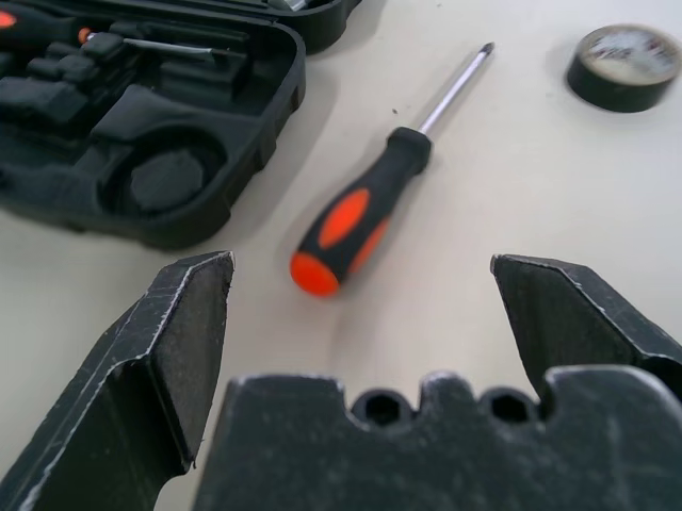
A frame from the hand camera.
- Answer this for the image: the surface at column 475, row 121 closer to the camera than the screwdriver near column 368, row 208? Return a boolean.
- false
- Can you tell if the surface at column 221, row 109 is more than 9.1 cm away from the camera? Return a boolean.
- true
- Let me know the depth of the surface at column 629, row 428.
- 4.4 cm
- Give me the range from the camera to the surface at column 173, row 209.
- 18.2 cm
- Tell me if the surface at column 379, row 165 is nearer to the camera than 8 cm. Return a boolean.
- false
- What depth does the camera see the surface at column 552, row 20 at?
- 26.4 cm
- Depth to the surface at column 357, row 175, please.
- 20.9 cm
